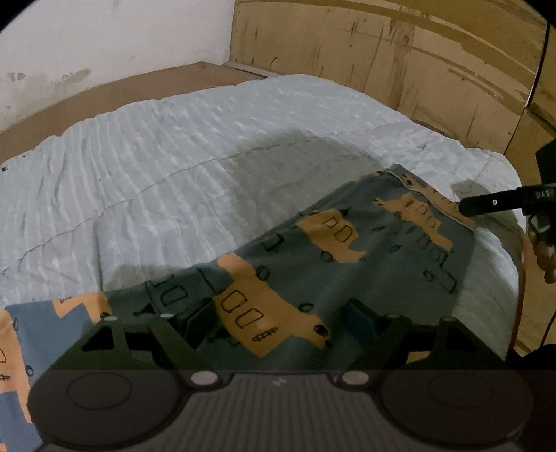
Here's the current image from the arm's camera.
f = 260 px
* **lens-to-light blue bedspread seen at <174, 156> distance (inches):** 10.3
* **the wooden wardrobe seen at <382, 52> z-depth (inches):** 23.0
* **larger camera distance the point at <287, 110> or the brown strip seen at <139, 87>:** brown strip seen at <139, 87>
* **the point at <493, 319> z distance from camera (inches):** 6.5
